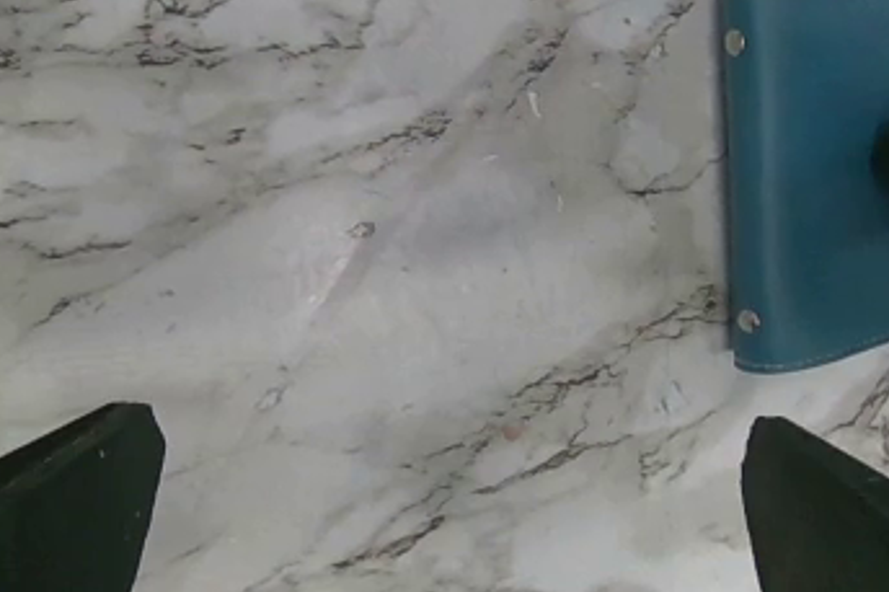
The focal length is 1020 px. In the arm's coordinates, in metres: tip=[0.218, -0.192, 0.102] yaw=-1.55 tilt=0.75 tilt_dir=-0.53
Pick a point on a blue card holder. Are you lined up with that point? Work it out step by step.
Blue card holder: at (841, 50)
Going straight down, the gripper lands at: (277, 308)
Offset right in the picture ≈ 0.142 m
Offset up in the picture ≈ 0.056 m
Picture right, in the arm's axes = (cos(yaw), sin(yaw)) = (cos(-1.55), sin(-1.55)) = (0.021, -1.000)
Picture up, in the arm's axes = (-sin(yaw), cos(yaw)) = (1.000, 0.021)
Move = offset right × picture right + offset up × picture up = 0.142 × (0.021, -1.000) + 0.056 × (1.000, 0.021) = (0.059, -0.141) m
Goal = tip + move = (0.218, -0.192) + (0.059, -0.141) = (0.277, -0.333) m
Length of the move = √(0.059² + (-0.141)²) = 0.153 m
Lined up (within 0.02 m)? 0.153 ≥ 0.02, so no
